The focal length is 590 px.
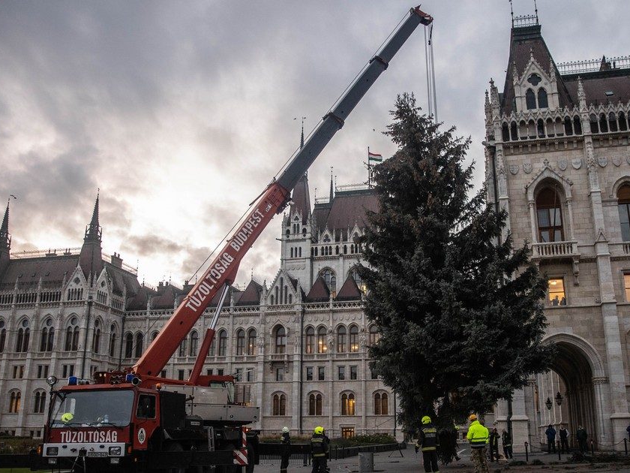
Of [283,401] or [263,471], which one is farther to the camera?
[283,401]

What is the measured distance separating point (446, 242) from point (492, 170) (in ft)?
40.5

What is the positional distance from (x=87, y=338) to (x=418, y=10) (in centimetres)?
5293

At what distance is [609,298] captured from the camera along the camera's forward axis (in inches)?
1036

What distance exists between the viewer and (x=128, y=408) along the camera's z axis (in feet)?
41.4

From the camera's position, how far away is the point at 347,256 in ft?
219

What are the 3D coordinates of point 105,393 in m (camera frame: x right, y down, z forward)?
(-4.51, 3.38, 13.00)

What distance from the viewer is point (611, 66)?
125 ft

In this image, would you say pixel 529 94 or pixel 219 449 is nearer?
pixel 219 449

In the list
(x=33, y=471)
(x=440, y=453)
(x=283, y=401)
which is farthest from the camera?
(x=283, y=401)

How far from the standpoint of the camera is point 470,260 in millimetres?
20305

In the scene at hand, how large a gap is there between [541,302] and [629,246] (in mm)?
4962

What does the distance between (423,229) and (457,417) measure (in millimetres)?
6271

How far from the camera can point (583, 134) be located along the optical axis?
28940mm

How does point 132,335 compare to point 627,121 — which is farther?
point 132,335

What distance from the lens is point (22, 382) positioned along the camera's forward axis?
65.8 metres

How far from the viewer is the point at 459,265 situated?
66.2 feet

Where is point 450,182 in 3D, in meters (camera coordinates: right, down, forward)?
(4.91, -1.97, 21.15)

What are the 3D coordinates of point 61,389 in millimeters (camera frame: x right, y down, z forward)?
(-5584, 3377, 13367)

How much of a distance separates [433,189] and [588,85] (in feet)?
56.9

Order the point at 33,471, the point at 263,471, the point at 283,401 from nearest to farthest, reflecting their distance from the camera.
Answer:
the point at 33,471, the point at 263,471, the point at 283,401

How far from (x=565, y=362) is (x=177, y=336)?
21.1m

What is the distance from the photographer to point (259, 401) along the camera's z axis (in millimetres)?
59118
